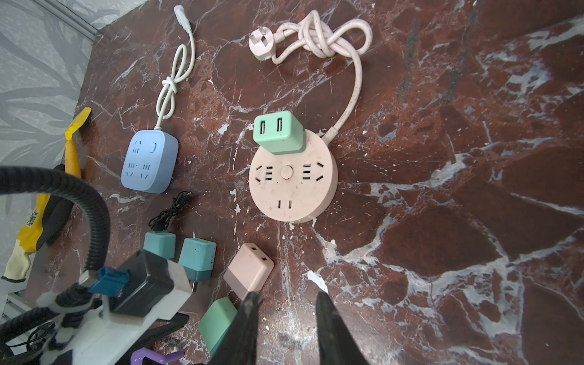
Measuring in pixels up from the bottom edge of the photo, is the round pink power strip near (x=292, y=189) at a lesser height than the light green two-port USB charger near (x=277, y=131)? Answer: yes
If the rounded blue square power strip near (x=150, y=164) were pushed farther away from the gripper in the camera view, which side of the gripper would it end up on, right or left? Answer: left
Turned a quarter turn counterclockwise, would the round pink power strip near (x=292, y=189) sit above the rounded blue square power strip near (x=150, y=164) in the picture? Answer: yes
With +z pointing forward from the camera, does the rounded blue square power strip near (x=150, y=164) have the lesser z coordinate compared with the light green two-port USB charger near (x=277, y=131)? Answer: no
